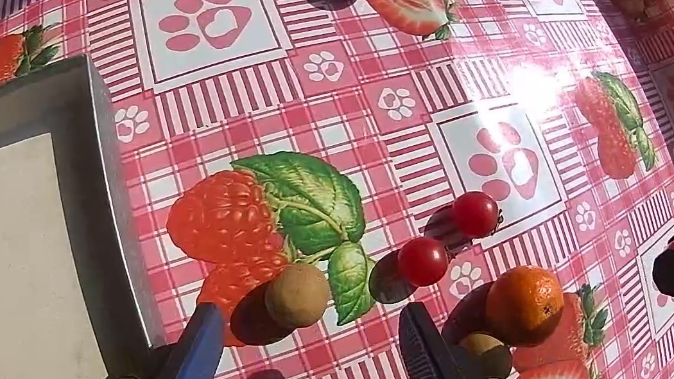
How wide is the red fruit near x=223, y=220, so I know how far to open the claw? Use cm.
4.5

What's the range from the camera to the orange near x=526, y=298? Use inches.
6.0

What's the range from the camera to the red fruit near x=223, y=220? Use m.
0.171

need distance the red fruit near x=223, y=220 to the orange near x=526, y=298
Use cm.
13.9

